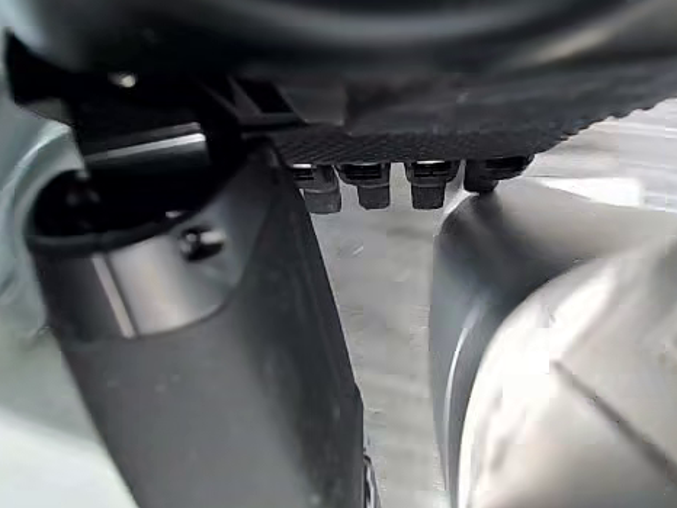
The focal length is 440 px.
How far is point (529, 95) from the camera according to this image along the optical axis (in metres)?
0.05

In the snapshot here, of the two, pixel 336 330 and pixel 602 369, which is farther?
pixel 602 369

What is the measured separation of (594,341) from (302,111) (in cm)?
8.8

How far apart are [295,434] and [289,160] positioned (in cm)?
5.1

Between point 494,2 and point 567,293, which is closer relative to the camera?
point 494,2

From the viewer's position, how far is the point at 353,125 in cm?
6.7

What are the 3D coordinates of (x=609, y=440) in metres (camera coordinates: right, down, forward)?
(0.052, 0.036, 0.077)

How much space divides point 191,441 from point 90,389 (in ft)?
0.04

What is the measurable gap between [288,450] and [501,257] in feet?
0.20

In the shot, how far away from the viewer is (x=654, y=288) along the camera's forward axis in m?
0.15

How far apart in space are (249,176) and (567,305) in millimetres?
69

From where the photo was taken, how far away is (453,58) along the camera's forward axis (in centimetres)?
4.8

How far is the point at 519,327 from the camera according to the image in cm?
8.4

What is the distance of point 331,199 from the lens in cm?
13.1

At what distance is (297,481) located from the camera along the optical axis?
0.205 feet

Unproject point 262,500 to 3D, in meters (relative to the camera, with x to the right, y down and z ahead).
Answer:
(-0.011, 0.035, 0.061)

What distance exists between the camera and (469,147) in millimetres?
86

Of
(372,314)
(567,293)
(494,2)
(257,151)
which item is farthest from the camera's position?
(372,314)

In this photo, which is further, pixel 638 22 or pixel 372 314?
pixel 372 314

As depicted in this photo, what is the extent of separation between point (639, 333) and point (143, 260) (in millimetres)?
118

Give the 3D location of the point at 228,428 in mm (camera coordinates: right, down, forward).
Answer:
(-14, 22, 56)

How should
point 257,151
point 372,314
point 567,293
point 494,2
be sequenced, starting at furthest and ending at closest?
point 372,314 → point 567,293 → point 257,151 → point 494,2

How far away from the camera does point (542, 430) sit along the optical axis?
8.1cm
